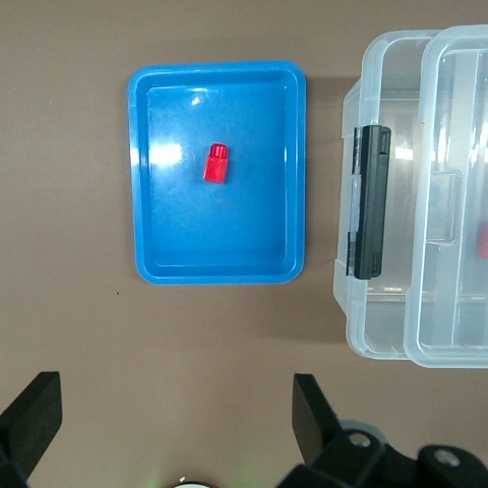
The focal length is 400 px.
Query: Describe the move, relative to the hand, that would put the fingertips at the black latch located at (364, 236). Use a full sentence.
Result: My fingers reach the black latch once I move 20.3 cm to the right, 5.0 cm up and 30.7 cm forward.
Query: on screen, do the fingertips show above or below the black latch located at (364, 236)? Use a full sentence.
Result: In the picture, the fingertips are below the black latch located at (364, 236).
